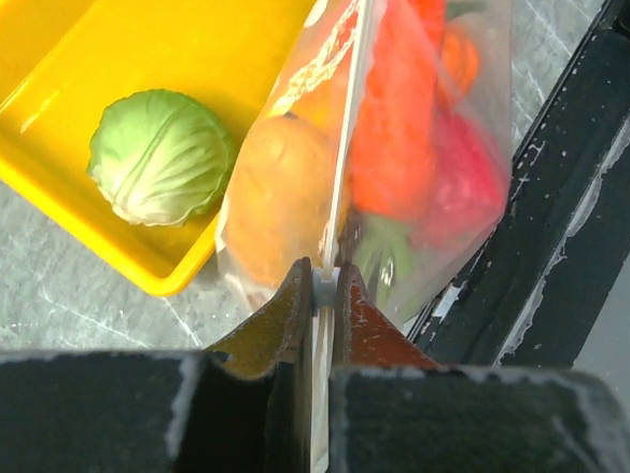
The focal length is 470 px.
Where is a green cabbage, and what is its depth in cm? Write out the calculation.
Position in the image: (163, 150)
Endpoints: (122, 99), (199, 214)
Size in the image = sqrt((199 - 122)^2 + (214 - 99)^2) = 138 px
Actual size: about 9.2 cm
Distance from the camera = focal length * actual size / size in the image = 470 * 9.2 / 138 = 31.3 cm
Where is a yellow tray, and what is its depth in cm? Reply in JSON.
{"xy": [96, 28], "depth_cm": 40.0}
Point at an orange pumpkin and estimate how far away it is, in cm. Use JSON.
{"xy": [280, 186], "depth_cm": 17.7}
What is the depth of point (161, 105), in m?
0.313
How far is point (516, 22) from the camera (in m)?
0.419
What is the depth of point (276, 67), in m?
0.402
